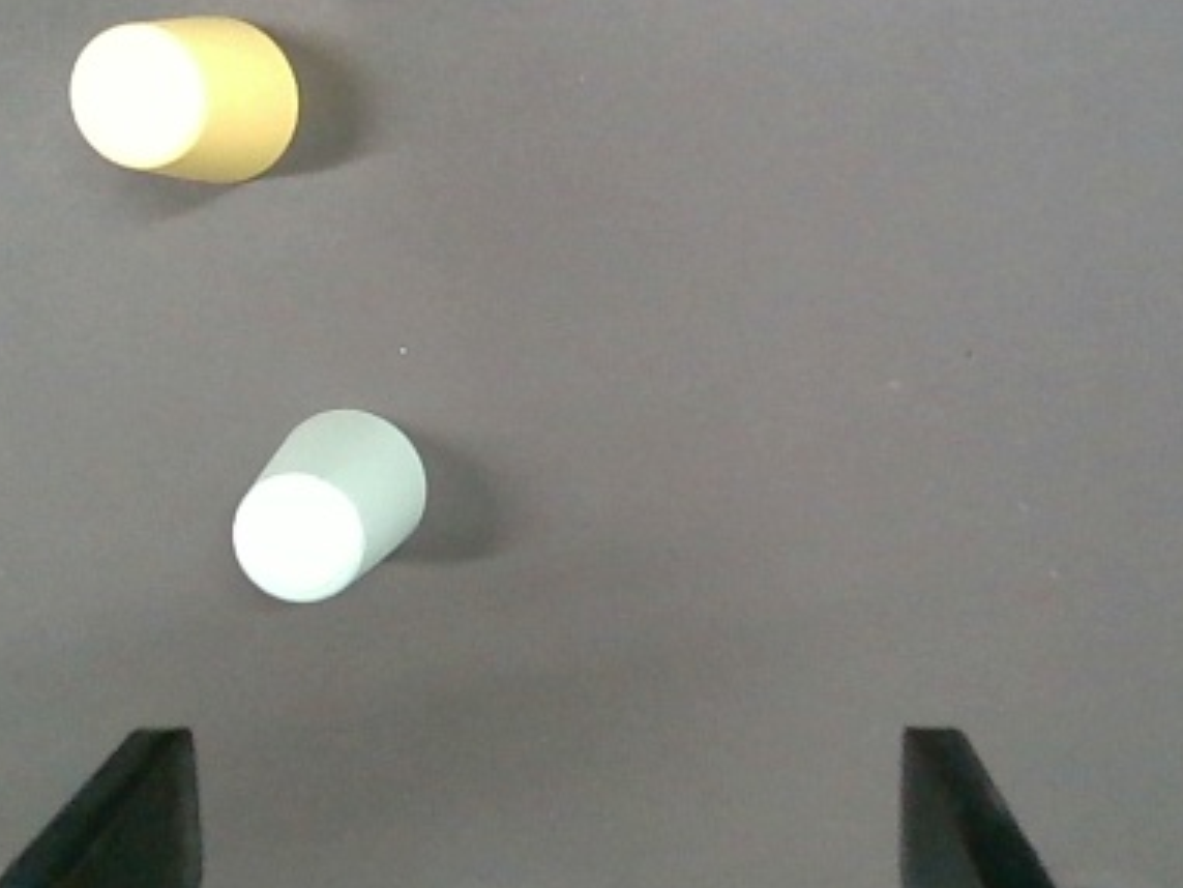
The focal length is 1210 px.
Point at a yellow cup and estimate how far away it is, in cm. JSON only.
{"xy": [194, 97], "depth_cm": 47.6}
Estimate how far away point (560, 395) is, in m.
0.578
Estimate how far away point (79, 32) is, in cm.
55.7
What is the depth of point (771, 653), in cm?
59.7
